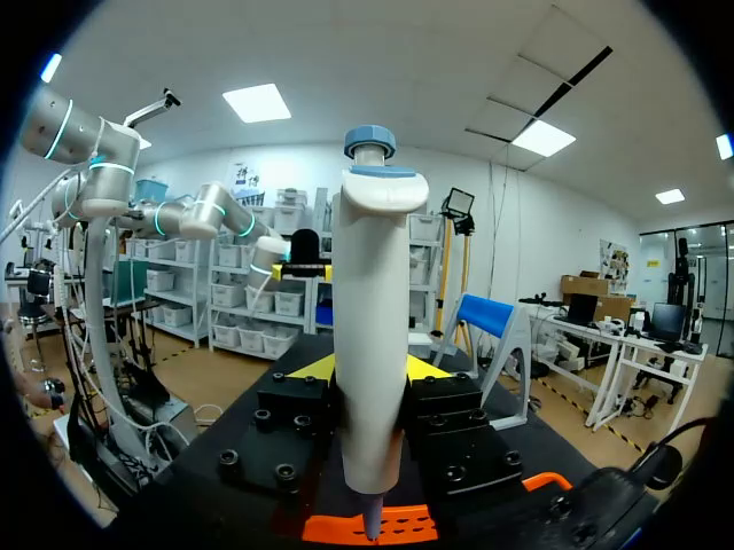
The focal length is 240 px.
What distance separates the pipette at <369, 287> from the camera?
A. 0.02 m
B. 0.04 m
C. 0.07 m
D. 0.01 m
C
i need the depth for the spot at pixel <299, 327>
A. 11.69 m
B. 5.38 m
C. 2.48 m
C
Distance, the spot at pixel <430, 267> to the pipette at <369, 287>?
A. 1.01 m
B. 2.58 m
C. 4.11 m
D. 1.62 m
B
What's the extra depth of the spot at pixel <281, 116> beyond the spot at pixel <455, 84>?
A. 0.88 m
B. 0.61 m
B
